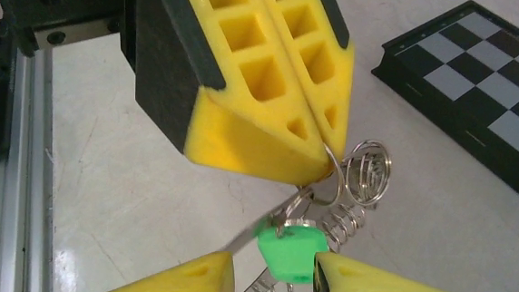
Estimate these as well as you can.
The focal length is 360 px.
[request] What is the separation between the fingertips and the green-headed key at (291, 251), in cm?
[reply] 1.5
